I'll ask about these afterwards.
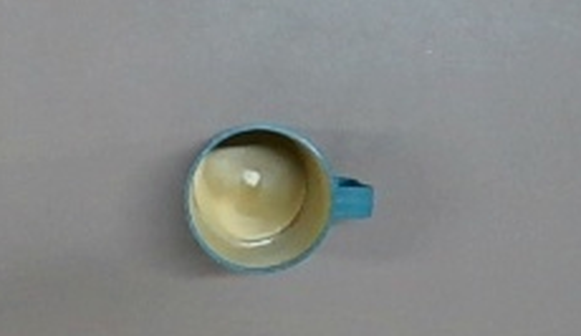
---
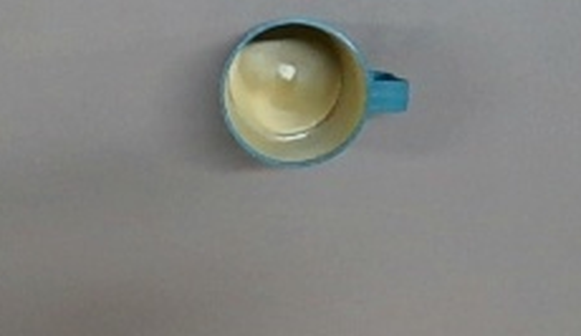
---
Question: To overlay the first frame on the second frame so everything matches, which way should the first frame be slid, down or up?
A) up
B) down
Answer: A

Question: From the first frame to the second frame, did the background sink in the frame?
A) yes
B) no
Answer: B

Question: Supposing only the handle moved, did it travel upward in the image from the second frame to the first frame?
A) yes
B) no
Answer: B

